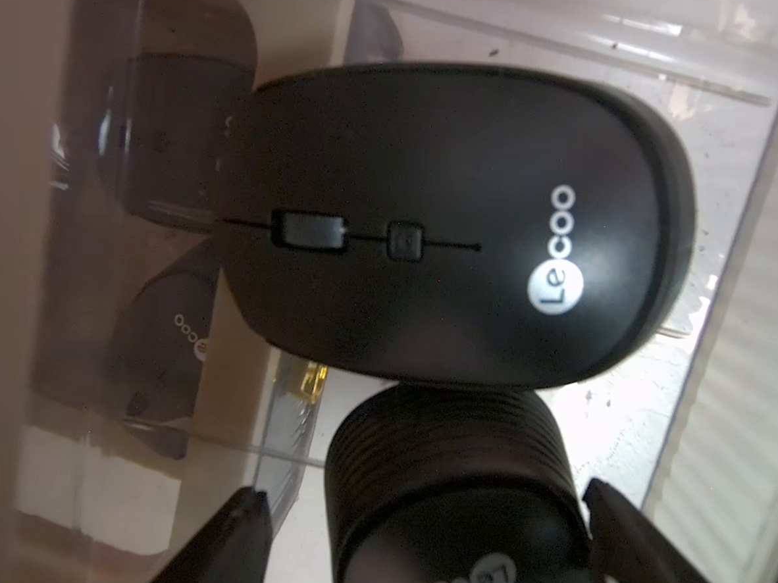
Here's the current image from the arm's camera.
What is the two-direction offset between the gripper axis and the black mouse at <457, 564>? Answer: Roughly 0.007 m to the right and 0.002 m down.
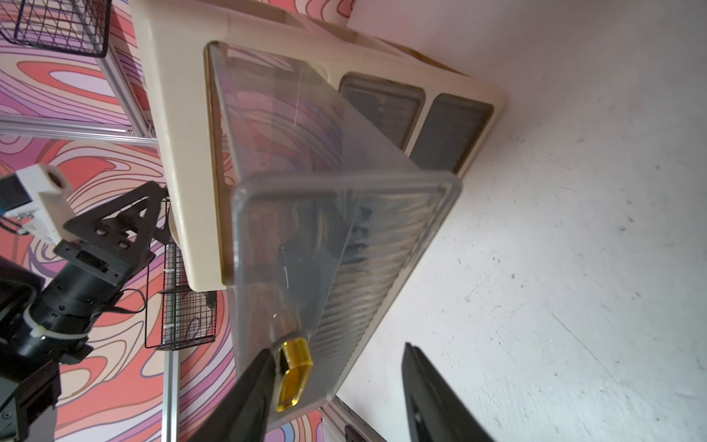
What is the two-direction offset between the gripper axis and the yellow handle at <292, 377>? Answer: Roughly 0.020 m to the left and 0.007 m down.
